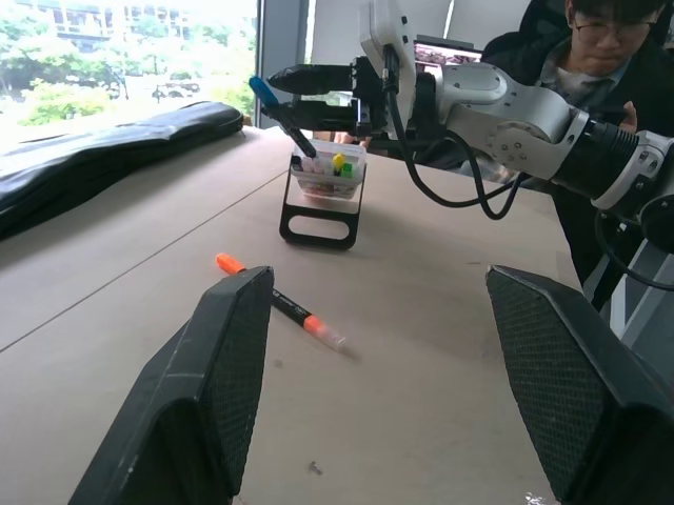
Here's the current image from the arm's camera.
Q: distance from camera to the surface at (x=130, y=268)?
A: 32.5cm
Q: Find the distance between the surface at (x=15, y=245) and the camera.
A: 32.8cm
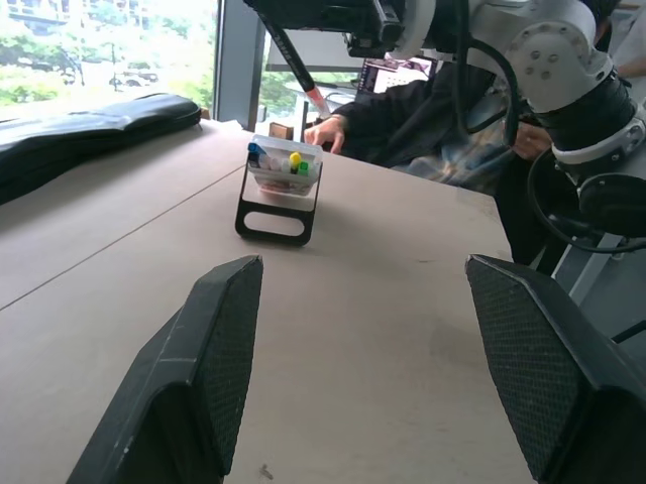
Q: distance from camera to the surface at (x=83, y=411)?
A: 20.1cm
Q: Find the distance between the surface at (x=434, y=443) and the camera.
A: 22.3cm
